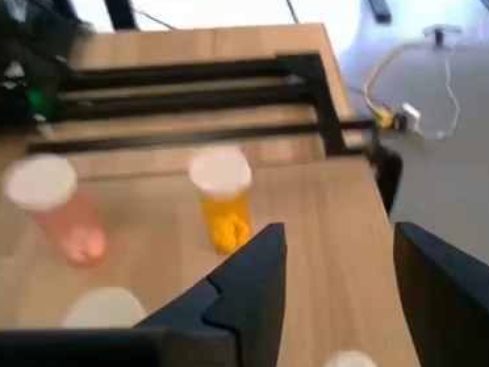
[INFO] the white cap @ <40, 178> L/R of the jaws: left
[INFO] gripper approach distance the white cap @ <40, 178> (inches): 2.9
